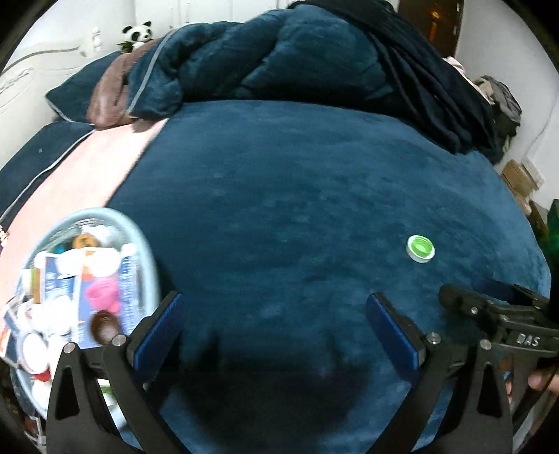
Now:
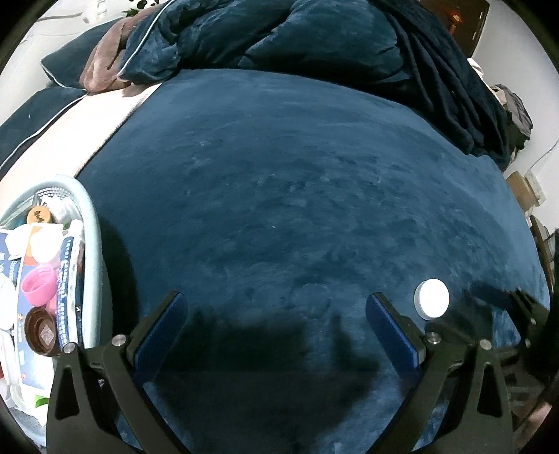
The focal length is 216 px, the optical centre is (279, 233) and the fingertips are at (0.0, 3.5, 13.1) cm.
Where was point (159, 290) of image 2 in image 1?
[199, 296]
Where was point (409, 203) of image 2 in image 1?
[396, 209]
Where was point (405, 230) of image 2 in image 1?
[394, 232]
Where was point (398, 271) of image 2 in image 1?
[389, 266]
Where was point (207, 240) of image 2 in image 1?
[233, 254]
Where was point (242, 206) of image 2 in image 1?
[258, 226]
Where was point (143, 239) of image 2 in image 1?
[179, 256]
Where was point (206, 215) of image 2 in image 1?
[229, 235]
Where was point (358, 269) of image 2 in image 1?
[354, 267]
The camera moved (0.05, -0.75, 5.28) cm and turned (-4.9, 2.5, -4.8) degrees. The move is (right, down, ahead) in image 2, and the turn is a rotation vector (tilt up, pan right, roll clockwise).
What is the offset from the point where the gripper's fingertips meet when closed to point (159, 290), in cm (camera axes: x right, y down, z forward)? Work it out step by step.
In image 1: (199, 296)
Lens distortion: too large to triangulate
Estimated depth ≈ 15.7 cm
Right of the camera ≈ -10.1 cm
Down from the camera ≈ 4.8 cm
Offset = (right, down, depth) - fingertips = (-10.1, 4.8, 15.7) - (0.0, 3.5, 13.1) = (-10.1, 1.3, 2.6) cm
If I closed now, would that point be between the fingertips? no
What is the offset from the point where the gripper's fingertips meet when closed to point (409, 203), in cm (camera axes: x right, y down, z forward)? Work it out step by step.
In image 1: (396, 209)
Lens distortion: too large to triangulate
Estimated depth ≈ 24.1 cm
Right of the camera ≈ 16.9 cm
Down from the camera ≈ -3.9 cm
Offset = (right, down, depth) - fingertips = (16.9, -3.9, 24.1) - (0.0, 3.5, 13.1) = (16.9, -7.4, 11.0) cm
If I closed now, would that point be between the fingertips? no
